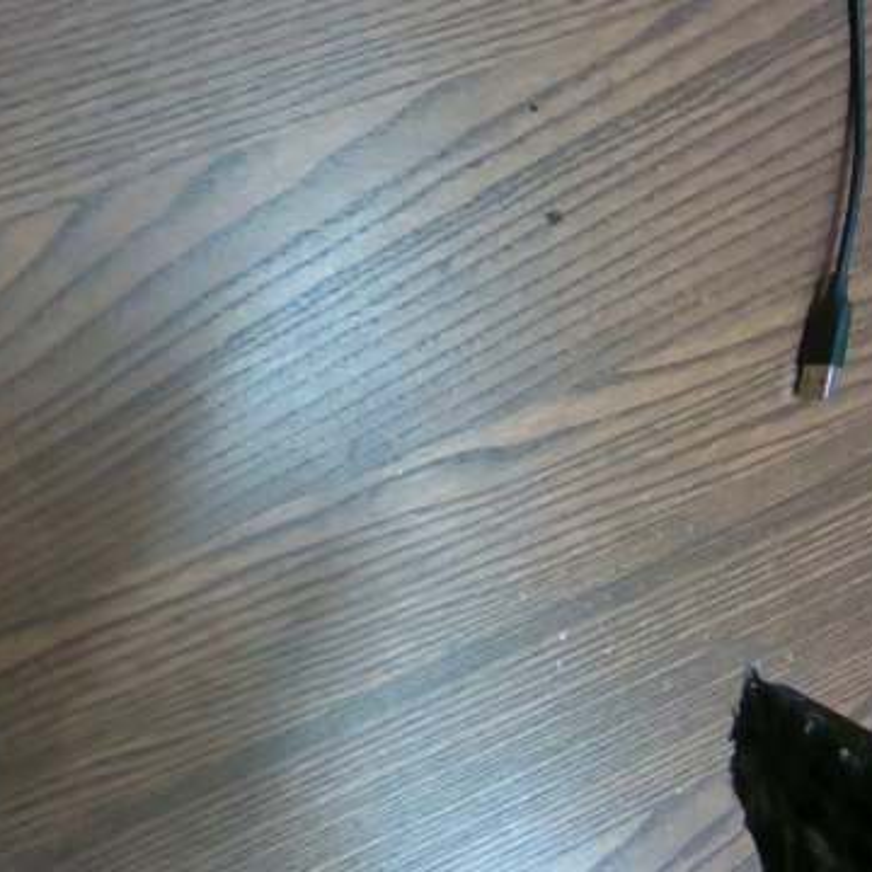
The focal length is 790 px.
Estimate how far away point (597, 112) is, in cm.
29.0
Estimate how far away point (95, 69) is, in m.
0.257
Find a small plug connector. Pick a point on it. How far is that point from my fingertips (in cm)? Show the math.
Where the fingertips would meet: at (359, 716), depth ≈ 9.5 cm
Small plug connector: at (824, 350), depth ≈ 30.8 cm
Forward = object depth - fingertip depth = 30.8 - 9.5 = 21.3 cm
Right of the fingertips ≈ 18.1 cm
Down from the fingertips ≈ -6.8 cm
Total distance = √(forward² + right² + down²) = √(21.3² + 18.1² + (-6.8)²) = 28.8 cm
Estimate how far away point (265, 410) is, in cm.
27.0
